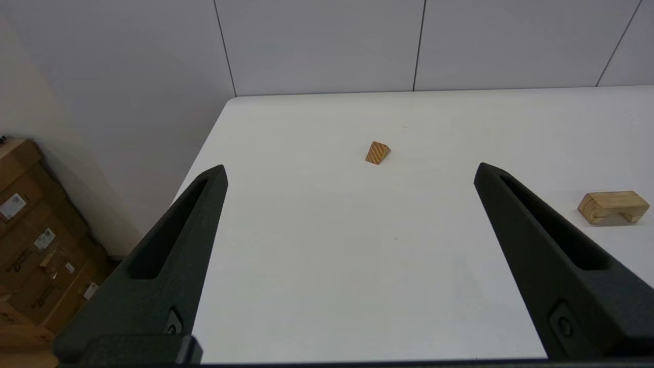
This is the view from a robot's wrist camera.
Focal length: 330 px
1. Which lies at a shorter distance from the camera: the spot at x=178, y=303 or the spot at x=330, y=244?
spot at x=178, y=303
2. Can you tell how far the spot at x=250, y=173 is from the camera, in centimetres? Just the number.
52.3
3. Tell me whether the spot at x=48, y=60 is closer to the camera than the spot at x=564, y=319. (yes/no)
No.
